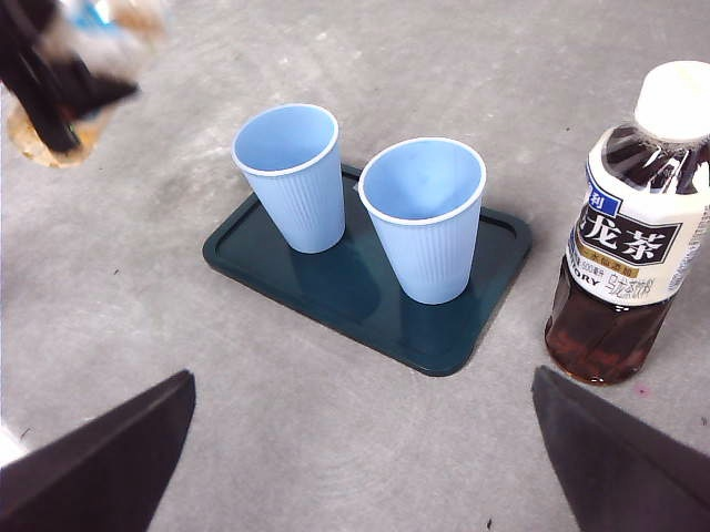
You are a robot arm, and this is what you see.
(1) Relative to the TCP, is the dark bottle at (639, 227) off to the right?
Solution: yep
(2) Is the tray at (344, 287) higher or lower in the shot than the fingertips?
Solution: higher
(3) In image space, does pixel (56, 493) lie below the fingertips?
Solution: yep
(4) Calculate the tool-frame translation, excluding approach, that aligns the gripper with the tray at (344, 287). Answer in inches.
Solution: 0.7 in to the left; 3.9 in down
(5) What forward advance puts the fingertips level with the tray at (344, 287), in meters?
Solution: ~0.282 m
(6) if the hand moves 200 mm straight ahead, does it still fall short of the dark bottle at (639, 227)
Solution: nope
